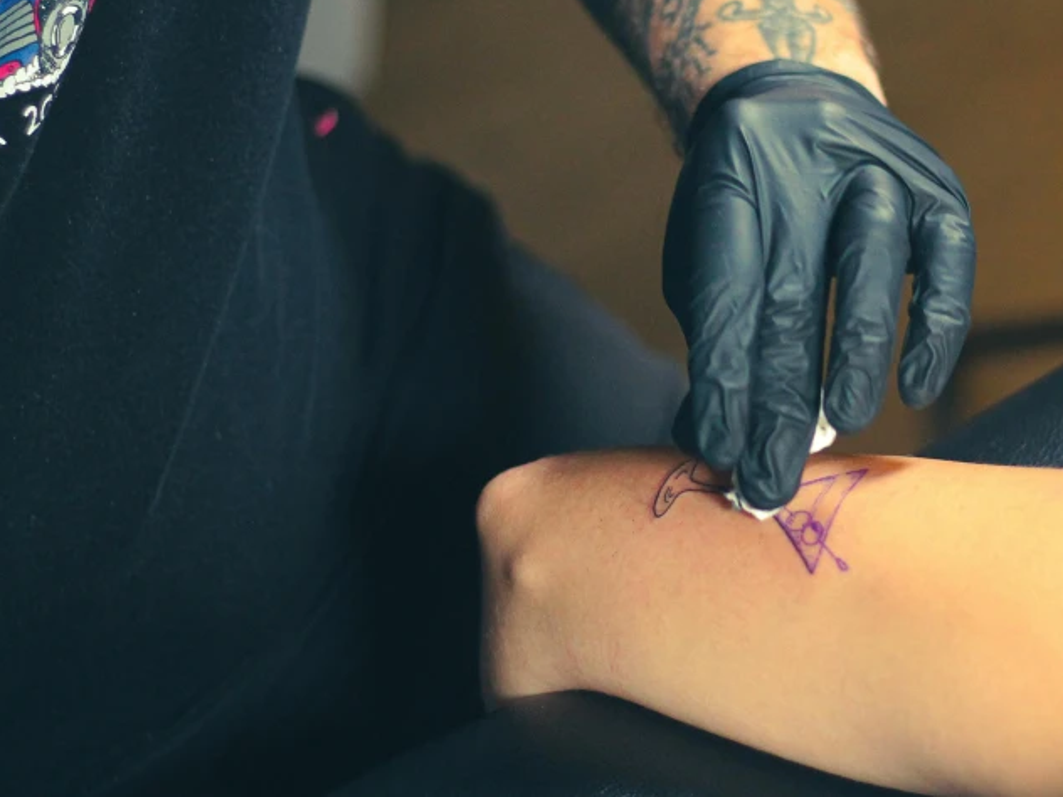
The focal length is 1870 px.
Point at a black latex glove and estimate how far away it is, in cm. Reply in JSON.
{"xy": [784, 253], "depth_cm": 78.1}
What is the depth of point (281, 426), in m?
0.872
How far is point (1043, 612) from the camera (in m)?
0.698
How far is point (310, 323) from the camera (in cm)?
88.8
